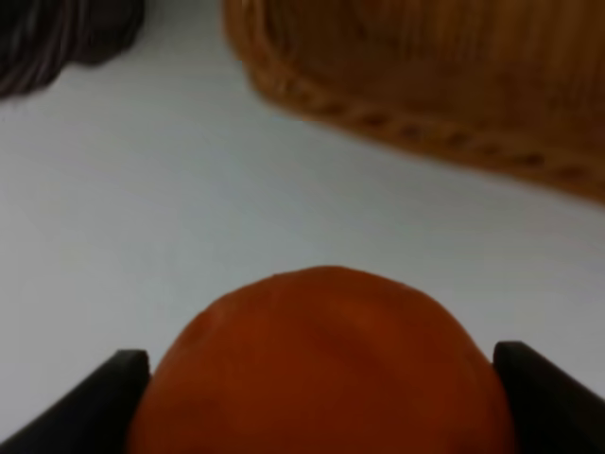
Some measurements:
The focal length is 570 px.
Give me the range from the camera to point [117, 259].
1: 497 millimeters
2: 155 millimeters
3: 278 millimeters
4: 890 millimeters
3: 278 millimeters
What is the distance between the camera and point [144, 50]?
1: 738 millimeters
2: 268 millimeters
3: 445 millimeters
2: 268 millimeters
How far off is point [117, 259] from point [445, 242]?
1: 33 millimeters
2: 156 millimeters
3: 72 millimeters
2: 156 millimeters
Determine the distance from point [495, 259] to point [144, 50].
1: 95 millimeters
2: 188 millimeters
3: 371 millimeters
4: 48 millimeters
2: 188 millimeters
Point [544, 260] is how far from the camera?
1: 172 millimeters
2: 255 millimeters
2: 255 millimeters
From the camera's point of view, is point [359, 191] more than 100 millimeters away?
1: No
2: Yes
2: Yes
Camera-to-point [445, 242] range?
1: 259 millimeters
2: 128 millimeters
1: 259 millimeters
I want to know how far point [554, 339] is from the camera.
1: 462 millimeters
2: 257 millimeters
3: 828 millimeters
2: 257 millimeters
